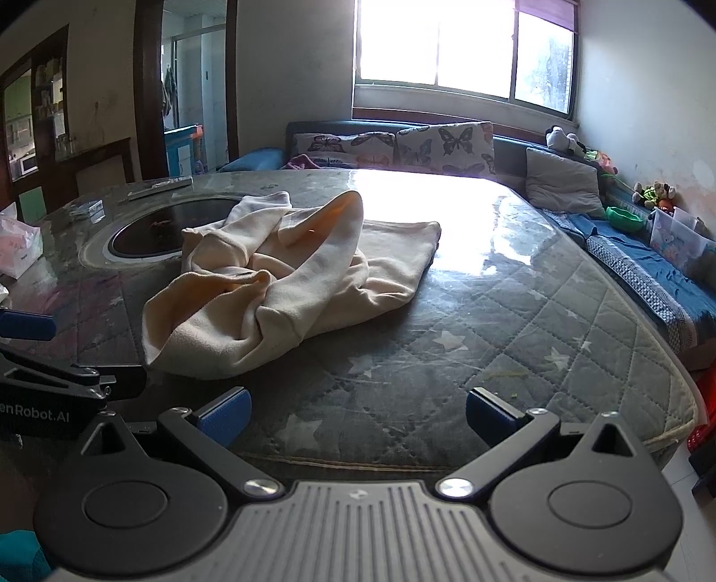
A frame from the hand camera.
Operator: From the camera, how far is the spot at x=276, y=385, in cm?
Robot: The camera is 19.9cm from the spot at x=276, y=385.
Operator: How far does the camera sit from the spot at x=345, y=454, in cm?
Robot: Approximately 16.2cm.
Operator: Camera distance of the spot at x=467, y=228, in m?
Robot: It's roughly 0.431m from the lens.
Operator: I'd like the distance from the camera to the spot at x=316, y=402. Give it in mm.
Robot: Depth: 190mm.
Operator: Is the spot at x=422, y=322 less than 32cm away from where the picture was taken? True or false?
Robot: true
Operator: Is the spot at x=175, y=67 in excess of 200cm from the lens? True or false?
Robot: true
